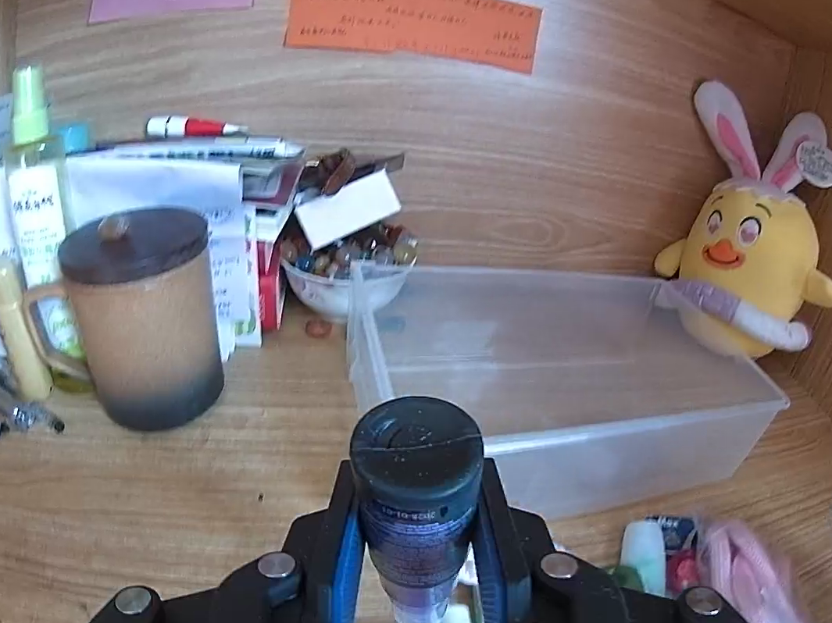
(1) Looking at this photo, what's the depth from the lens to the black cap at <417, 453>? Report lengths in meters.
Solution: 0.092 meters
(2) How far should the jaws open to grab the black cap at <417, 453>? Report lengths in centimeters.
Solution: 2.7 centimeters
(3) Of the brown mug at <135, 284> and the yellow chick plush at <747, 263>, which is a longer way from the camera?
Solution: the yellow chick plush
